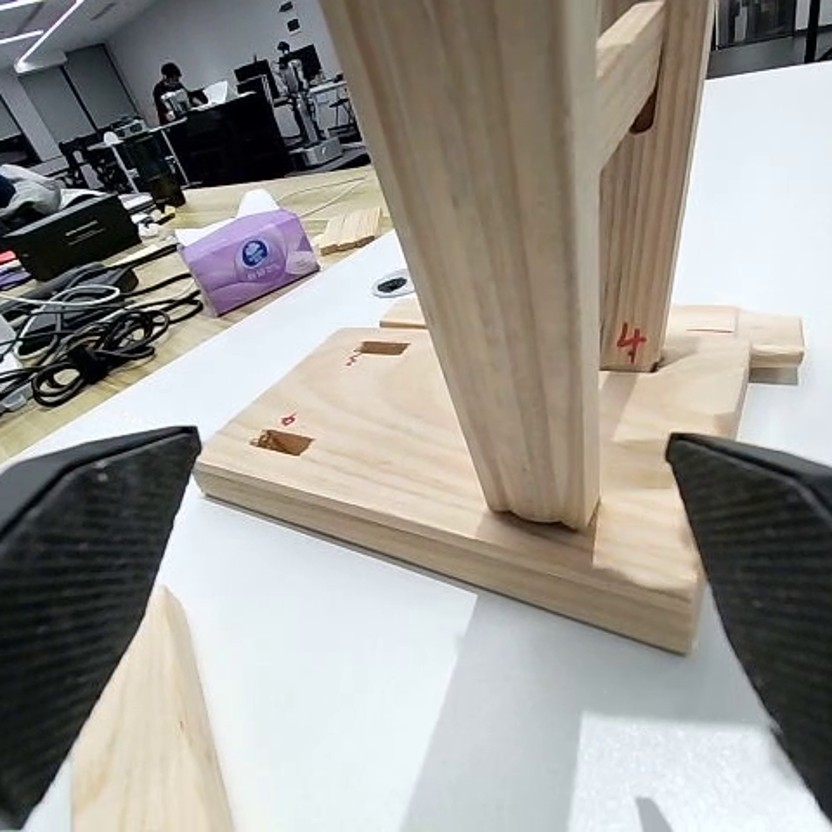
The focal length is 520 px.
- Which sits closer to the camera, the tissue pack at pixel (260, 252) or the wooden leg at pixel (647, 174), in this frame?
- the wooden leg
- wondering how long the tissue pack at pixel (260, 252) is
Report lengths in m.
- about 0.119 m
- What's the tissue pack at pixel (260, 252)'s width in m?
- about 0.085 m
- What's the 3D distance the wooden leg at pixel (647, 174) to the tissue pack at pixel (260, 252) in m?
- about 0.439 m
